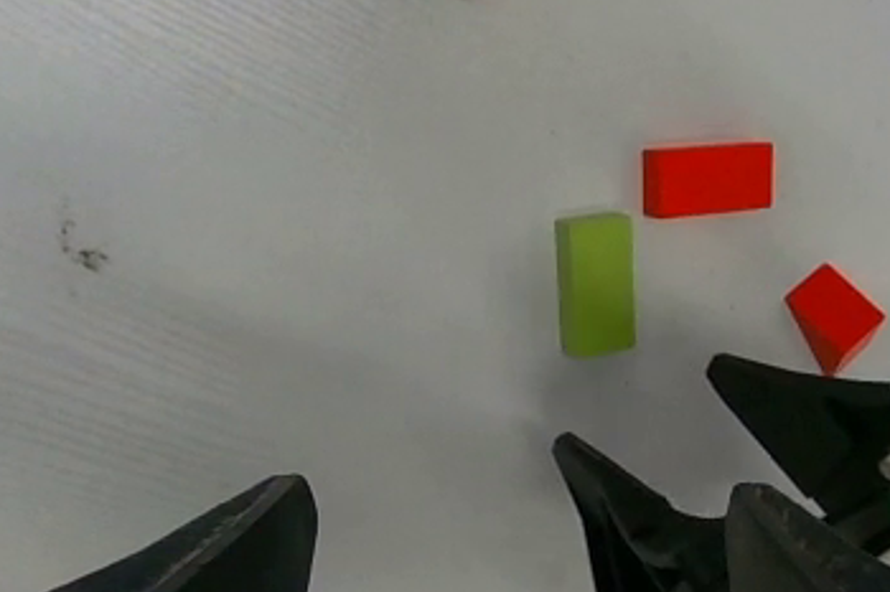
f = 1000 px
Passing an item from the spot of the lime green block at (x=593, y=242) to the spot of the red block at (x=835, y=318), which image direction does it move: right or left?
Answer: right
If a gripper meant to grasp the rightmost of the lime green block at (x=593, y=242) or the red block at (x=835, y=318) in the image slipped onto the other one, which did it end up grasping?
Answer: the lime green block
